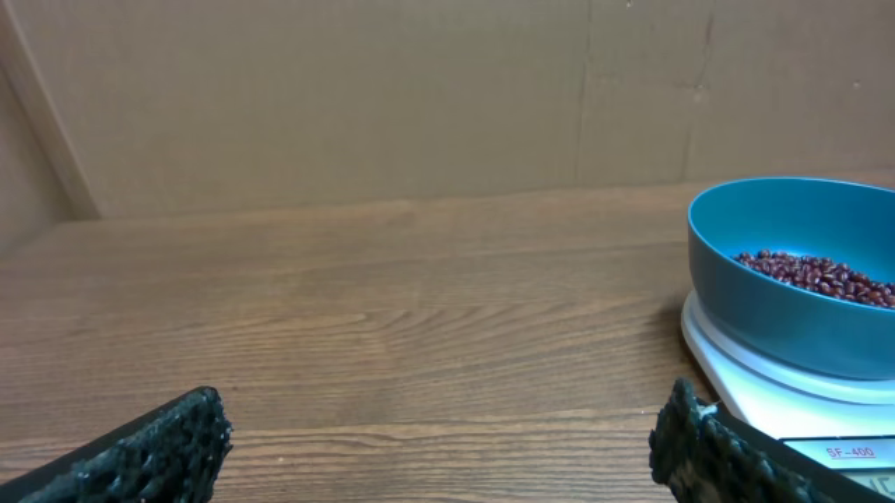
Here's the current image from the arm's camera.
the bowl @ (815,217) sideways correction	Right by 28 cm
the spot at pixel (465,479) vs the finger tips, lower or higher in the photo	Lower
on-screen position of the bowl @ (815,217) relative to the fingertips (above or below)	Above
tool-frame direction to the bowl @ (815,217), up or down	Down
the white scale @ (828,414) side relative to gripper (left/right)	Right
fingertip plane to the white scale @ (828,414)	12 cm
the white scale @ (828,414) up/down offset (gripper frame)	Down by 13 cm
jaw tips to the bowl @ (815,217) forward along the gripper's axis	25 cm
